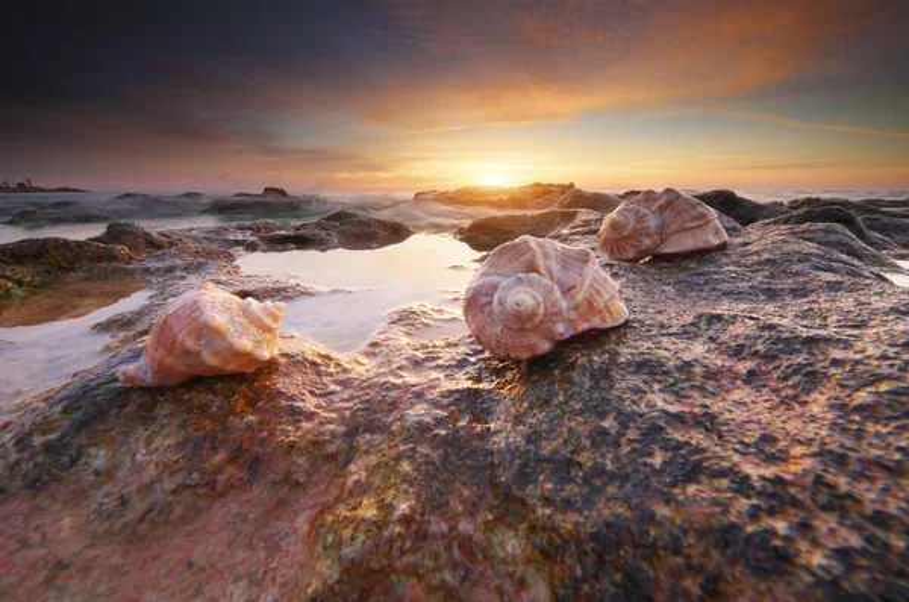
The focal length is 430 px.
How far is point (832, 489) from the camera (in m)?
0.15
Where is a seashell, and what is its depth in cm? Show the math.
Location: (206, 338)
Opposite edges: (117, 370), (284, 311)
Apparent size = √((284 - 117)² + (370 - 311)²) = 177 px
Actual size ≈ 9.0 cm
Distance from the camera = focal length · actual size / apparent size = 430 · 9.0 / 177 = 21.9 cm
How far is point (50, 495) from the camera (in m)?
0.20
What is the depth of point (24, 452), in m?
0.21
